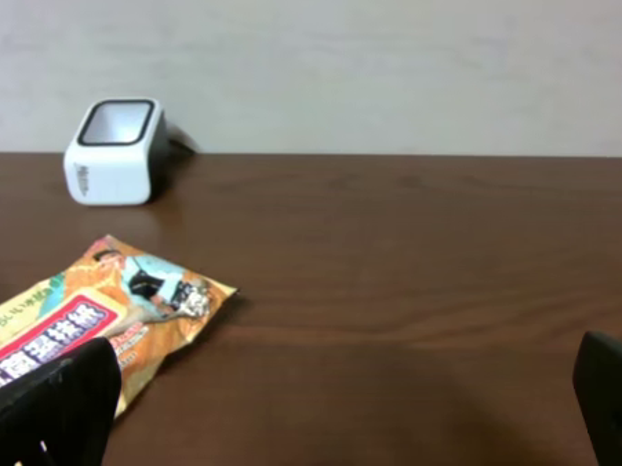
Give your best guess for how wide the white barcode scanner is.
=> 136 mm
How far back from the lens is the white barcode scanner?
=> 459 mm
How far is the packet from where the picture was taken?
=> 301 mm
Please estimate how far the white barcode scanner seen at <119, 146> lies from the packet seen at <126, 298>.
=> 220 mm
